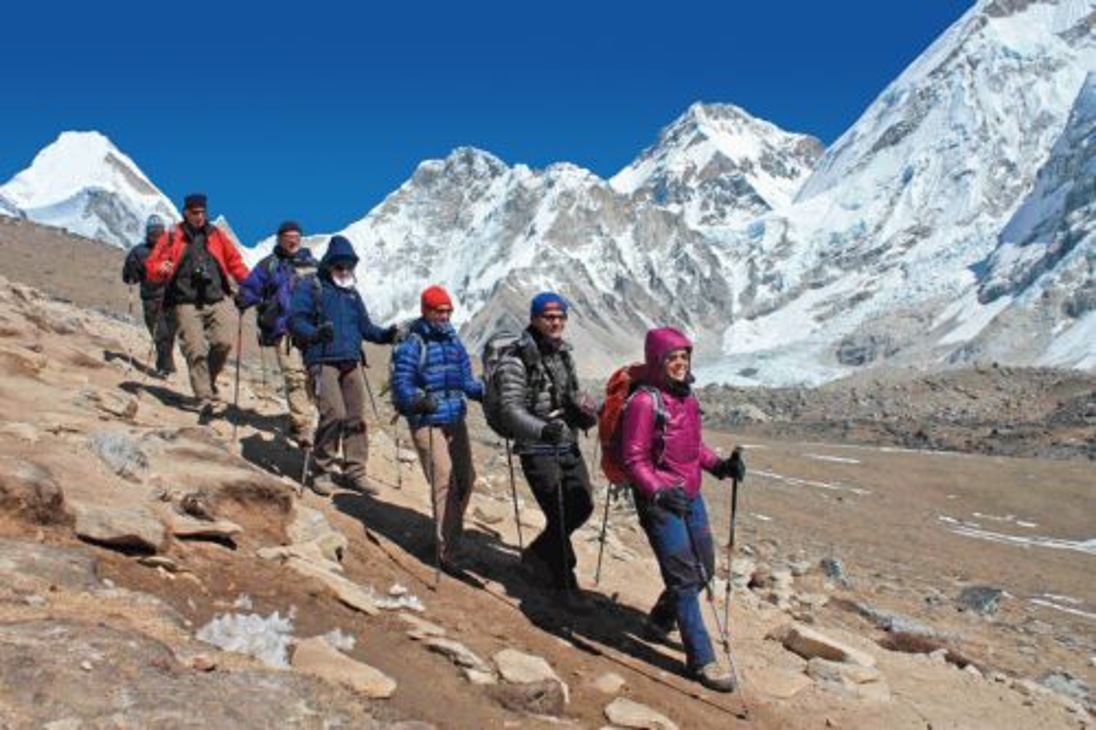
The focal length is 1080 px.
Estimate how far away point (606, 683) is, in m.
7.836
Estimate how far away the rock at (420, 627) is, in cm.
786.9
